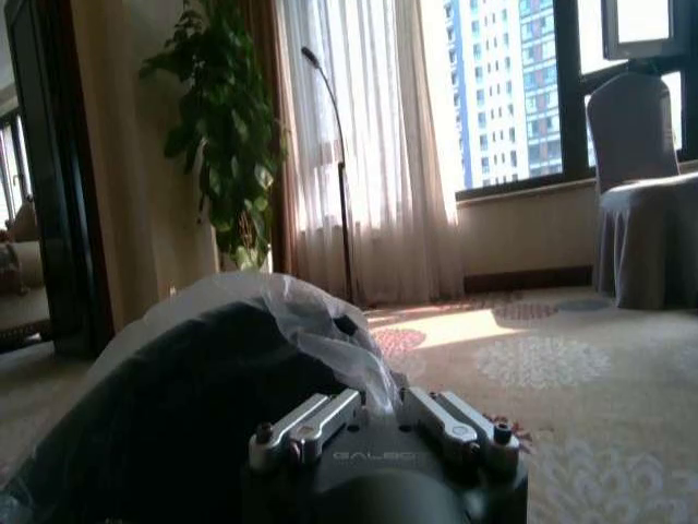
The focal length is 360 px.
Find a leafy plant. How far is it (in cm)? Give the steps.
Pixel: (226, 115)
Endpoints: (165, 150), (273, 117)
Size in pixels = sqrt((273 - 165)**2 + (150 - 117)**2) = 113 px
Physical size ~ 65.0 cm
Depth = focal length * physical size / size in pixels = 360 * 65.0 / 113 = 207.1 cm
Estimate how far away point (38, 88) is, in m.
2.293
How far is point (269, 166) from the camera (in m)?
2.183
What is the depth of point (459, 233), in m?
2.363
